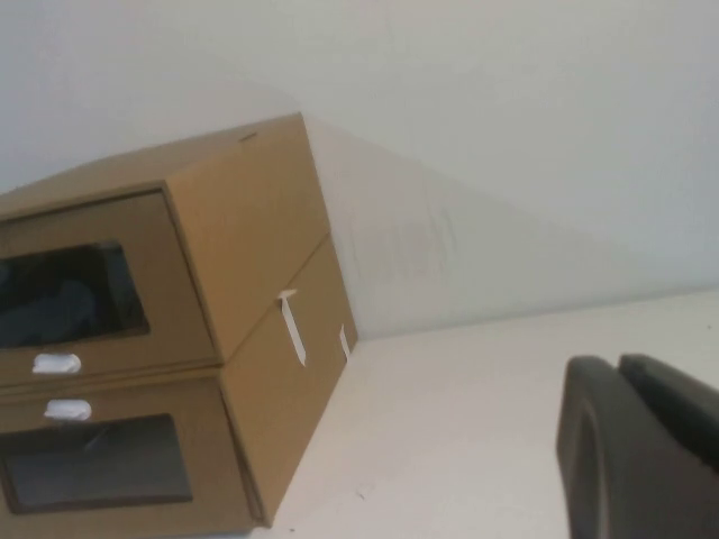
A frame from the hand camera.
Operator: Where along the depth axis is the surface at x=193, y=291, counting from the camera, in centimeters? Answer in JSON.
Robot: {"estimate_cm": 48.9}
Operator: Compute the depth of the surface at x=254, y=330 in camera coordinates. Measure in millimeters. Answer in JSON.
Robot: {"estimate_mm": 568}
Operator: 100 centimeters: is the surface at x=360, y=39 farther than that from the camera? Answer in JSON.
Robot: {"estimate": false}
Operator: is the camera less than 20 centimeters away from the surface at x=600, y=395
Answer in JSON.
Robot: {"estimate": true}
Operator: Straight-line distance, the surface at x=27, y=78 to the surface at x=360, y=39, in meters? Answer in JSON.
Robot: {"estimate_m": 0.396}
